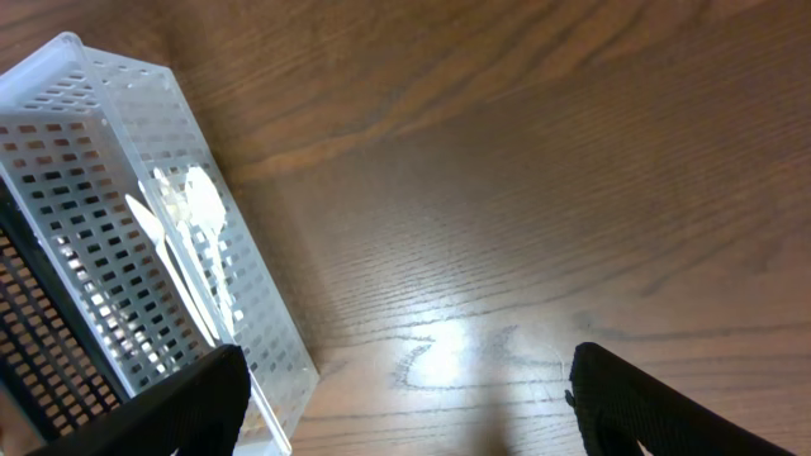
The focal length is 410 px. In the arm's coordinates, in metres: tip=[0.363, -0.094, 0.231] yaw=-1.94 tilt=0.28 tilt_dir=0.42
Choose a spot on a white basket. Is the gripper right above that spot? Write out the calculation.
White basket: at (103, 141)
Where the gripper would land: (463, 200)
Offset right in the image ~ -0.332 m
Offset up in the image ~ 0.043 m
Image right, in the arm's axes = (cos(yaw), sin(yaw)) = (cos(-1.94), sin(-1.94)) = (-0.361, -0.933)
Image up, in the arm's axes = (-sin(yaw), cos(yaw)) = (0.933, -0.361)
Move = offset right * image right + offset up * image up = -0.332 * (-0.361, -0.933) + 0.043 * (0.933, -0.361) = (0.160, 0.294) m
New position = tip + move = (0.363, -0.094) + (0.160, 0.294) = (0.523, 0.200) m
Distance to move = sqrt(0.160**2 + 0.294**2) = 0.335 m
Lined up (within 0.02 m)? 0.335 >= 0.02, so no
